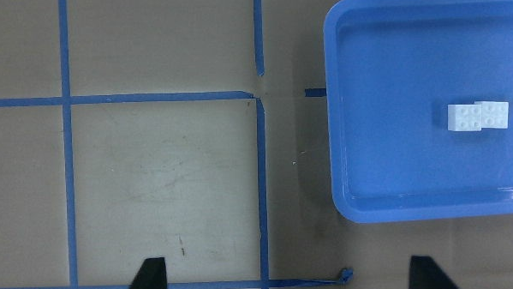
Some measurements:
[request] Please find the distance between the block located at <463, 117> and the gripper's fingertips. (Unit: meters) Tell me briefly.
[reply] The gap from the gripper tips to the block located at <463, 117> is around 0.402 m.
